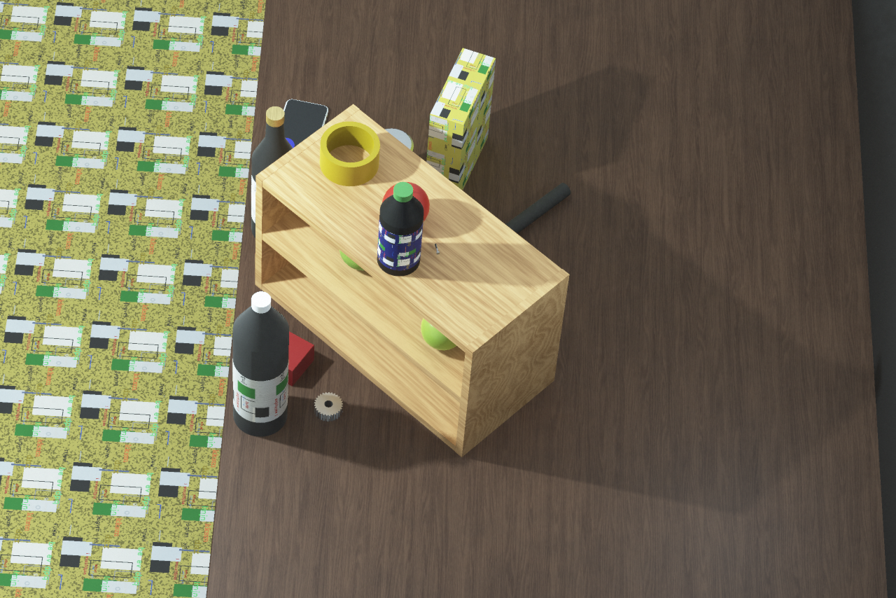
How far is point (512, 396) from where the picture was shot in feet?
15.80

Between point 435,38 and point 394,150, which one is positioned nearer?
point 394,150

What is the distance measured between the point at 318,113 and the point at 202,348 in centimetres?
92.7

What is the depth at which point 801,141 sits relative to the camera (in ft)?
17.23

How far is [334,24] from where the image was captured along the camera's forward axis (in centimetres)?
535.5

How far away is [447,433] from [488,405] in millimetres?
100

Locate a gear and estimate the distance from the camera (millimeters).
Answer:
[328,402], 4845 millimeters

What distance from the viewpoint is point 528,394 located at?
15.948 ft

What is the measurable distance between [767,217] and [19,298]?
1.69 meters

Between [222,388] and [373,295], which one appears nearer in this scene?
[373,295]

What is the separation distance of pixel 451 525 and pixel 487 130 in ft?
2.63

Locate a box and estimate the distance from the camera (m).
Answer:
[461,117], 4.965 m

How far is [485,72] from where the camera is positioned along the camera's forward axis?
5.03 meters

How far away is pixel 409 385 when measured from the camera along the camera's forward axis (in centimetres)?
487.0

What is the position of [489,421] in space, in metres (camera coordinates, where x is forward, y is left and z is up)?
(4.805, -0.067, -0.197)

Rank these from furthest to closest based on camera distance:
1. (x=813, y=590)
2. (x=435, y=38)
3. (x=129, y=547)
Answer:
(x=129, y=547) → (x=435, y=38) → (x=813, y=590)

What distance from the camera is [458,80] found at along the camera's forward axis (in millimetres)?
5014

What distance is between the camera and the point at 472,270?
467.5cm

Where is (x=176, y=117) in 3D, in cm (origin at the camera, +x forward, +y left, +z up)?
(635.6, 58.0, 38.7)
